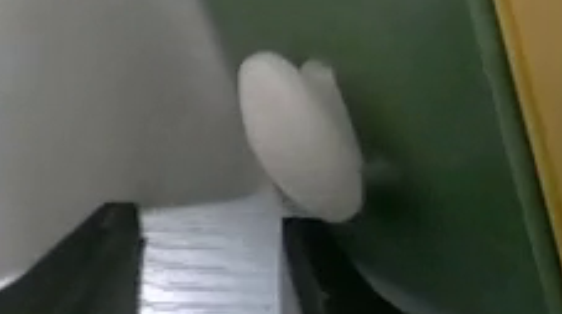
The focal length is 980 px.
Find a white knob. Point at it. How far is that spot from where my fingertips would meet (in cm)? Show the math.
Where the fingertips would meet: at (202, 231), depth ≈ 14.9 cm
White knob: at (295, 112), depth ≈ 10.9 cm
Forward = object depth - fingertip depth = 10.9 - 14.9 = -4.0 cm
Right of the fingertips ≈ 1.2 cm
Down from the fingertips ≈ -1.8 cm
Straight-line distance = sqrt(forward^2 + right^2 + down^2) = sqrt((-4.0)^2 + 1.2^2 + (-1.8)^2) = 4.5 cm
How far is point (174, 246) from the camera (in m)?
0.155
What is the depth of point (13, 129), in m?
0.139
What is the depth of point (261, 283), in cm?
16.5
